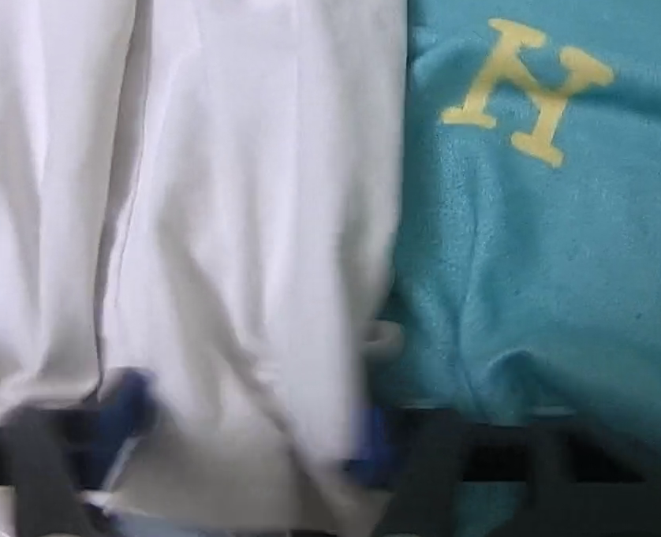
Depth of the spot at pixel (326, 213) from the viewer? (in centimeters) 15.3 centimeters, roughly.
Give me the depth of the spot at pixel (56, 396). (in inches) Close to 6.6 inches.
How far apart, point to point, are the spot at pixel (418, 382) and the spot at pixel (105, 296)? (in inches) Close to 4.1 inches.
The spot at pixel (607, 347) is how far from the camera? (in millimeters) Estimated at 150 millimeters.
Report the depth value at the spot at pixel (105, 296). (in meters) Around 0.183 meters.
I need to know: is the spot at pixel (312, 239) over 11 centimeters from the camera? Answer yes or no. Yes
